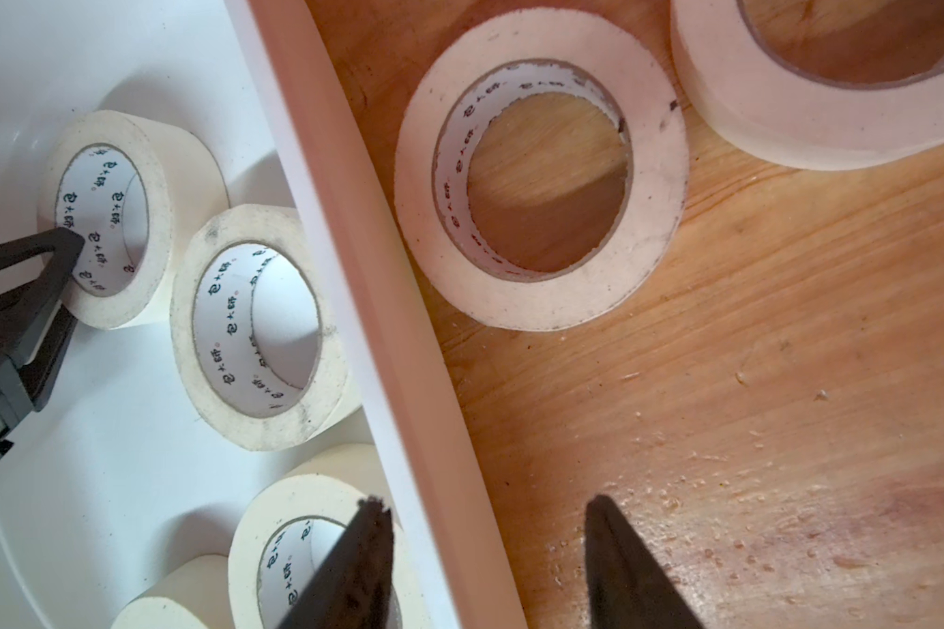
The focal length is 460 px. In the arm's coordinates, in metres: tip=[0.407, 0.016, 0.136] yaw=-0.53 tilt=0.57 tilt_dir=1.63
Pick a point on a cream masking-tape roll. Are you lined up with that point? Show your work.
Cream masking-tape roll: pixel (533, 52)
Going straight down, the gripper lands at: (580, 385)
Gap right in the picture ≈ -0.012 m
Gap up in the picture ≈ 0.127 m
Picture right, in the arm's axes = (cos(yaw), sin(yaw)) = (cos(-0.53), sin(-0.53)) = (0.863, -0.506)
Picture up, in the arm's axes = (-sin(yaw), cos(yaw)) = (0.506, 0.863)
Move = gap right × picture right + gap up × picture up = -0.012 × (0.863, -0.506) + 0.127 × (0.506, 0.863) = (0.054, 0.116) m
New position = tip + move = (0.407, 0.016) + (0.054, 0.116) = (0.461, 0.132) m
Length of the move = √(0.054² + 0.116²) = 0.128 m
Lined up (within 0.02 m)? 0.128 ≥ 0.02, so no
